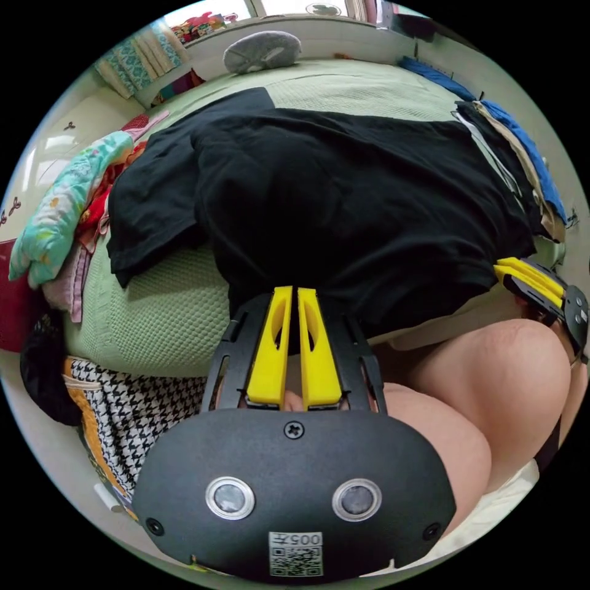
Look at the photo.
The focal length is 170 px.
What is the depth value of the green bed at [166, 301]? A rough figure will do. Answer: 21 centimetres
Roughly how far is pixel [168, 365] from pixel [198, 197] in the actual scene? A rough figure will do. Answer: 25 centimetres
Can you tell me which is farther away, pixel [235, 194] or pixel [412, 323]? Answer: pixel [412, 323]
